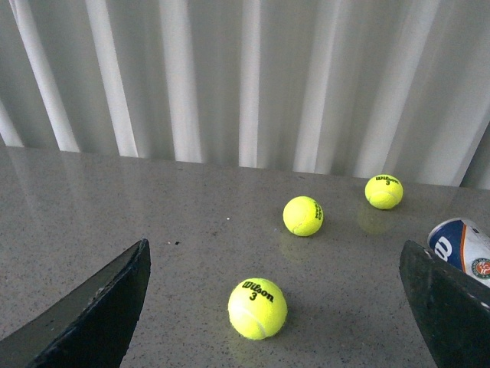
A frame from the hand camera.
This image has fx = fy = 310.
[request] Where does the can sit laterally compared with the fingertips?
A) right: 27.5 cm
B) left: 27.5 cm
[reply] A
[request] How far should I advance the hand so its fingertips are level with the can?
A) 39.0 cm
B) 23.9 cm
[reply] B
